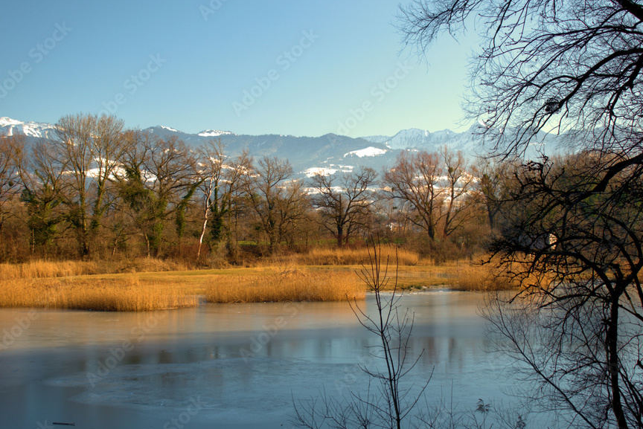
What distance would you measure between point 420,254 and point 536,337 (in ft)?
86.5

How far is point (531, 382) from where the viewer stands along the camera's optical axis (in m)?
7.14

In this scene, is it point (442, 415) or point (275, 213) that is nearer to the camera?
point (442, 415)

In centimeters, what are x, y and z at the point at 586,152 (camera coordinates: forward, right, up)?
(462, 231, 54)

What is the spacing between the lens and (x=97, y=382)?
7.73 m

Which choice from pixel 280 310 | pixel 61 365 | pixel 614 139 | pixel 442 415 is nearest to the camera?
pixel 614 139

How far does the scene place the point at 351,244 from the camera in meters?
39.7

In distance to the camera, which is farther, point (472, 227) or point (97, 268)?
point (472, 227)

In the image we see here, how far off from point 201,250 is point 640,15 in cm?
3296

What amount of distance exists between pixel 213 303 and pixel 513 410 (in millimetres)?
12707

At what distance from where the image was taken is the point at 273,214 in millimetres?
39109

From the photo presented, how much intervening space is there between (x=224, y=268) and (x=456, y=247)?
52.0 ft

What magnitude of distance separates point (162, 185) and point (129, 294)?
19.5 m

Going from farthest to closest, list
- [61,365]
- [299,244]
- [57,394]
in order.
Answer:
[299,244] > [61,365] > [57,394]

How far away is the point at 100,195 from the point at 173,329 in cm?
2249

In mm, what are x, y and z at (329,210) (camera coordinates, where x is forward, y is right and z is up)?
(41920, 615, 290)

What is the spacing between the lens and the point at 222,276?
23.7 m

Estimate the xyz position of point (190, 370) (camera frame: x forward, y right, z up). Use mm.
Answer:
(8420, -2098, -2510)

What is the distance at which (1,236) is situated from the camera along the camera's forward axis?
31.0 m

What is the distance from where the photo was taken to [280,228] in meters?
38.9

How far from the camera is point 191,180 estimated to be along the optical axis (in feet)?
117

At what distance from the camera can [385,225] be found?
1422 inches
